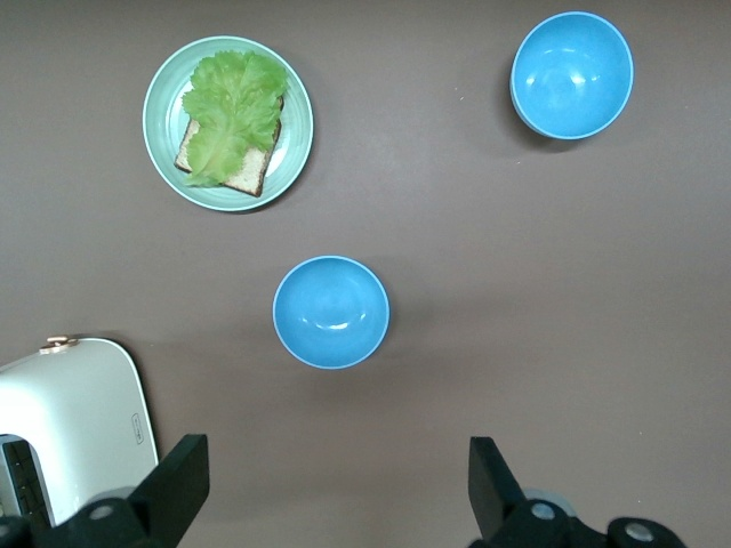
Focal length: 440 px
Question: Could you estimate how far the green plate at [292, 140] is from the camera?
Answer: about 21.0in

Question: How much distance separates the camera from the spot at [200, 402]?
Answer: about 22.9in

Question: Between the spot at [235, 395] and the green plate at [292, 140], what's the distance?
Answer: about 13.1in

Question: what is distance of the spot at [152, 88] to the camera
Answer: about 20.3in

